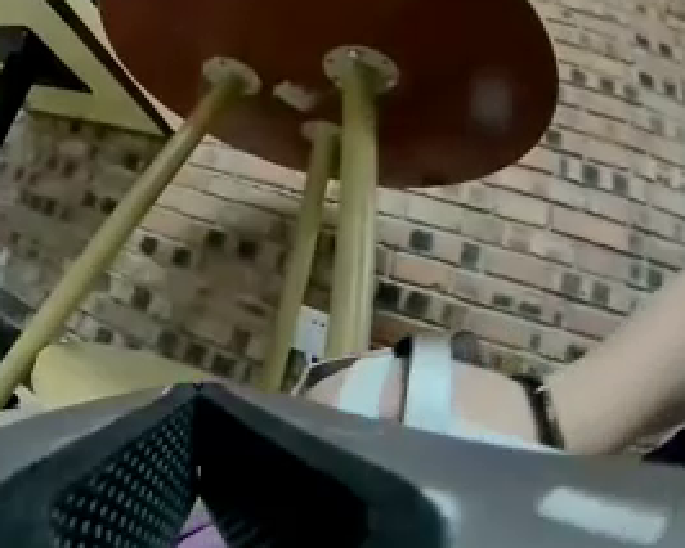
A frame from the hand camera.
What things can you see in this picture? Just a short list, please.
Round-topped furniture with legs, brick wall, a person's arm and strapped hand, grey gripper parts
Camera-to-surface at 542,104 range? Use cm. Round it.
~39 cm
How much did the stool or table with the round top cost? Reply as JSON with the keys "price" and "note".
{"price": null, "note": "The photo doesn't show what it cost, so I can't tell."}
Is the surface at 6,155 located more distant from the camera compared to the round tabletop seen at 330,27?
Yes
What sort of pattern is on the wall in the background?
Brickwork with scattered dark patches
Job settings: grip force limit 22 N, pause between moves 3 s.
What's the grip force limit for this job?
22 N
